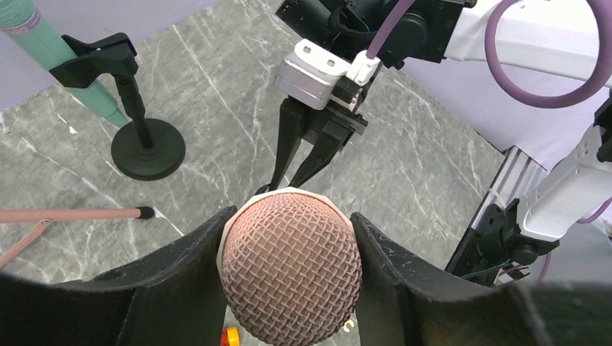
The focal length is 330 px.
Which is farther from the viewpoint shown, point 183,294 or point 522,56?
point 522,56

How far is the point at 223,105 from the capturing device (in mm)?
614

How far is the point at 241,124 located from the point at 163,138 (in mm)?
136

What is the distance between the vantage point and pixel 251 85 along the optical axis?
2.135ft

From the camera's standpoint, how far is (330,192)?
594 millimetres

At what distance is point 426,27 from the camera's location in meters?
0.268

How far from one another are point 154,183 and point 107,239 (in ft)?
0.342

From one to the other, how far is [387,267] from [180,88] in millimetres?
607

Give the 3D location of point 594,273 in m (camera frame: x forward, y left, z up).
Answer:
(0.666, -0.596, -0.208)

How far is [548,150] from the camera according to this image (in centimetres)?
73.0

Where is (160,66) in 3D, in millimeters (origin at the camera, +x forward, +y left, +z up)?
(616, 272, 199)

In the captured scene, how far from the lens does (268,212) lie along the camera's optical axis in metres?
0.104

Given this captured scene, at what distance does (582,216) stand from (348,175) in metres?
0.346

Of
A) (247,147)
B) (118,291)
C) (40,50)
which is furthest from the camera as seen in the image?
(247,147)

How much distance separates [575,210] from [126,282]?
0.519 metres

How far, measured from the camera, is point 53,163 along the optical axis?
495 mm

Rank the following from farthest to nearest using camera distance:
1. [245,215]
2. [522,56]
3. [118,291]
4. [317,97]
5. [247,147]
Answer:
[247,147] → [522,56] → [317,97] → [245,215] → [118,291]

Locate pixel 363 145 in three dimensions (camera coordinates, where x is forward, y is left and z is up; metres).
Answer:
(0.658, -0.114, 0.054)

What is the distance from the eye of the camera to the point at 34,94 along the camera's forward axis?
53.2cm

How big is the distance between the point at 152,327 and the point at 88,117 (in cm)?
58.7

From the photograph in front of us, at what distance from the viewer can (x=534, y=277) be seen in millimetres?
625

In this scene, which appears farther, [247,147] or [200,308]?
[247,147]
